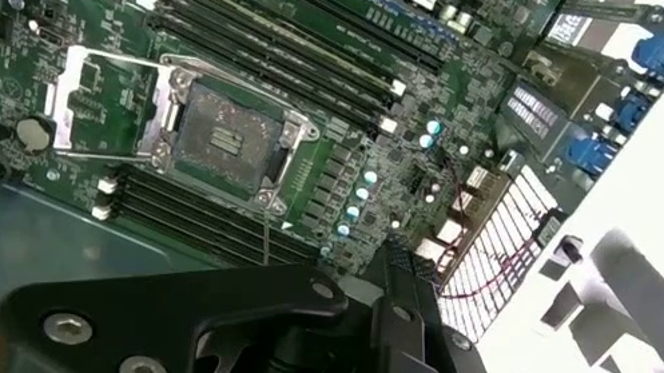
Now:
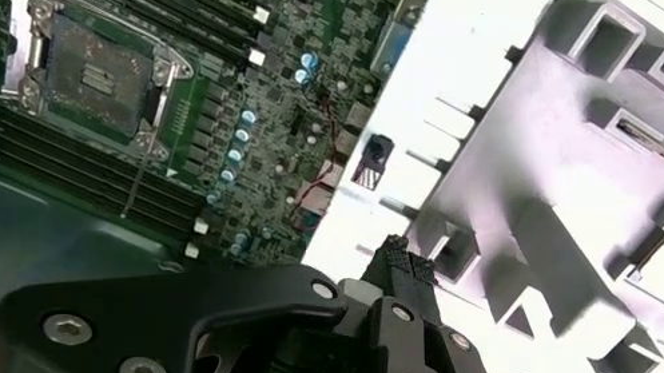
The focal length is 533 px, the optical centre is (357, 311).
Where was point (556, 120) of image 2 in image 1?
[657, 179]
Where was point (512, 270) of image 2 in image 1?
[602, 314]
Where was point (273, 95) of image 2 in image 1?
[393, 156]
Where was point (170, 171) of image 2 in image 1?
[285, 224]
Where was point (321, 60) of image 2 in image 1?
[443, 125]
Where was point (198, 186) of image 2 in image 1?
[311, 238]
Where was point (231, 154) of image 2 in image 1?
[350, 210]
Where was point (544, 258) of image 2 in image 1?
[650, 312]
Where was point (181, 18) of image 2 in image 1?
[313, 85]
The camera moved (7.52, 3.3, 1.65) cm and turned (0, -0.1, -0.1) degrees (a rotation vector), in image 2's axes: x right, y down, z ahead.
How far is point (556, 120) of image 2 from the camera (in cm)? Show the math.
Same point in image 1: (657, 179)
Lens distortion: small
Without the rotation = (657, 179) rotated by (0, 0.1, 0.1) degrees = (658, 179)
Parallax in x = 658 - 556 = 102 px
Pixels from centre = 658 - 357 = 301 px
Depth = (focal length * move right - pixels from centre * move ahead) / parallax = (533 * 7.52 - 301 * 1.65) / 102 = (4008.16 - 496.65) / 102 = 3511.51 / 102 = 34.4 cm
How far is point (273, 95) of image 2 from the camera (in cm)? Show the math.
Same point in image 1: (393, 156)
Lens distortion: small
Without the rotation = (393, 156) rotated by (0, 0.1, 0.1) degrees = (394, 156)
Parallax in x = 394 - 273 = 121 px
Pixels from centre = 394 - 357 = 37 px
Depth = (focal length * move right - pixels from centre * move ahead) / parallax = (533 * 7.52 - 37 * 1.65) / 121 = (4008.16 - 61.05) / 121 = 3947.11 / 121 = 32.6 cm
